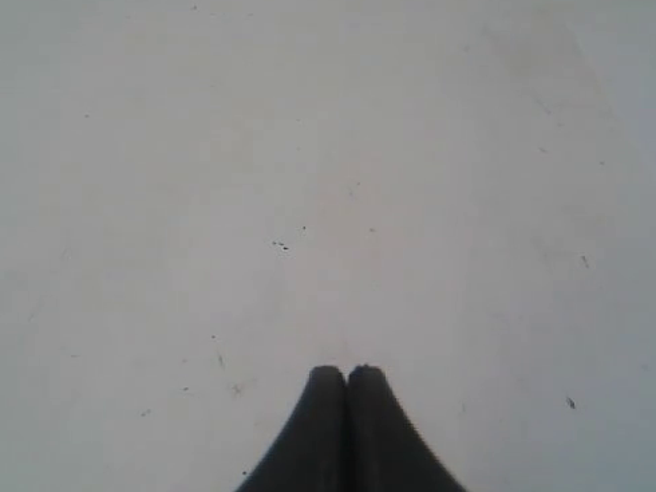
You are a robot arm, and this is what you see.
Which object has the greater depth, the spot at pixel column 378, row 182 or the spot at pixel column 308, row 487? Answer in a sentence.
Of the spot at pixel column 378, row 182 and the spot at pixel column 308, row 487, the camera is farther from the spot at pixel column 378, row 182.
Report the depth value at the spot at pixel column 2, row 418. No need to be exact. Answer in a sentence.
The image puts the spot at pixel column 2, row 418 at a depth of 24 cm.
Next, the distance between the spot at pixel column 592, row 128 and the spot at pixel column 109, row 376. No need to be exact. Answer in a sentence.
The 3D distance between the spot at pixel column 592, row 128 and the spot at pixel column 109, row 376 comes to 27 cm.
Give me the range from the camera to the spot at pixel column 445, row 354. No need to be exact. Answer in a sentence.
The spot at pixel column 445, row 354 appears at a camera distance of 25 cm.
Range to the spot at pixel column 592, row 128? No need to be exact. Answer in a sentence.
The depth of the spot at pixel column 592, row 128 is 35 cm.
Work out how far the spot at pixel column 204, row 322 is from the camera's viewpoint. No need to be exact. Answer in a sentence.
Measured from the camera, the spot at pixel column 204, row 322 is 27 cm away.
